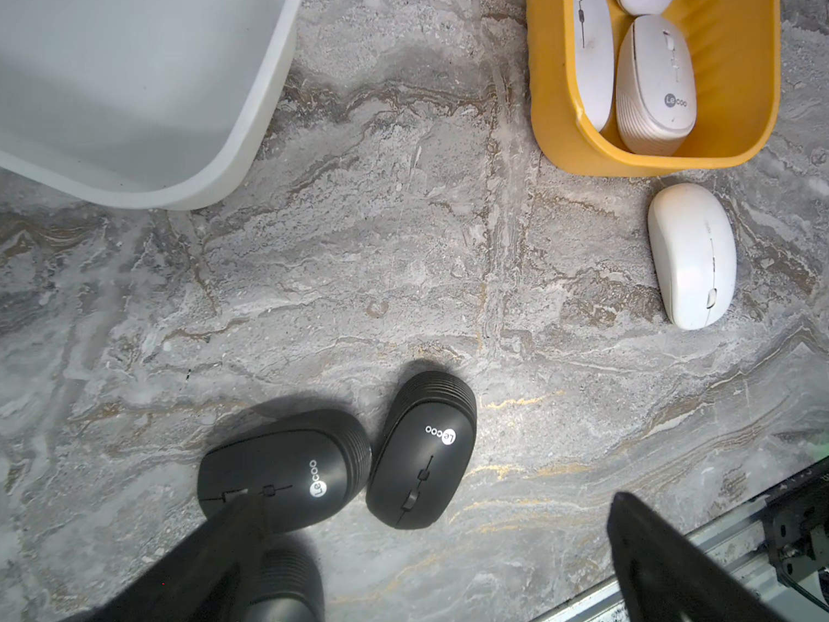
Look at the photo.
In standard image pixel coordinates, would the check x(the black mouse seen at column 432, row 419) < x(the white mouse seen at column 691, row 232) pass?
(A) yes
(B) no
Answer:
A
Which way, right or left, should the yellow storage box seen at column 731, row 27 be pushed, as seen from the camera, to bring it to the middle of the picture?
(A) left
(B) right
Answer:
A
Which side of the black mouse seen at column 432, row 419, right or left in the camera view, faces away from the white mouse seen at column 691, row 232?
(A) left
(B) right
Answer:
A
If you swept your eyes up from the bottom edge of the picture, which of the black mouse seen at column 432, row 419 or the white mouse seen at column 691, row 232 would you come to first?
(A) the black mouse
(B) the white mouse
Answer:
A
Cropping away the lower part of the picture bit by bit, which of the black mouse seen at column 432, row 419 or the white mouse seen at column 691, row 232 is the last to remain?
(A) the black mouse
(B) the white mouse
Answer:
B
